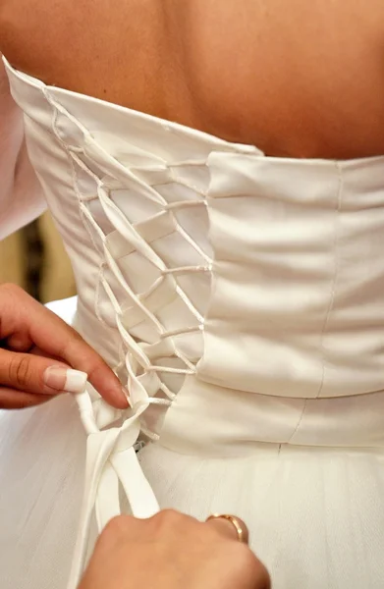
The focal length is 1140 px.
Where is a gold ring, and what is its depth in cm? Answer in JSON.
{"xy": [236, 525], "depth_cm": 47.1}
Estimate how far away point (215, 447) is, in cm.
55.0
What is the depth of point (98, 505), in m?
0.52
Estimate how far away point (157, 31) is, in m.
0.53
